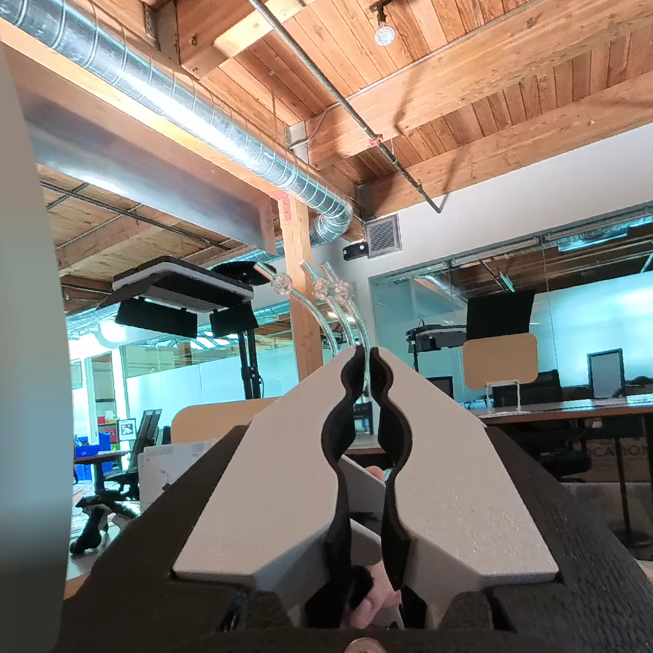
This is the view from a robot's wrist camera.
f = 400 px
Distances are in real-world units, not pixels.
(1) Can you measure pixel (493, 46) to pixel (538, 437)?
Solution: Approximately 2.67 meters.
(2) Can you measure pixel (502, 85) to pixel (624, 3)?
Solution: Approximately 0.73 meters.
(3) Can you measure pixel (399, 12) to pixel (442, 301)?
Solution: Approximately 2.48 meters.
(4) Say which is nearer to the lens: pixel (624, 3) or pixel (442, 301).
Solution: Pixel (624, 3).
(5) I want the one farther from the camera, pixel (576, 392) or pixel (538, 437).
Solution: Pixel (576, 392).
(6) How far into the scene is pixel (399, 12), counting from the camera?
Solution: Approximately 2.87 meters.
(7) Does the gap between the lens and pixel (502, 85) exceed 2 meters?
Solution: Yes.
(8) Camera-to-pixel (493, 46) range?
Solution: Approximately 2.93 meters.
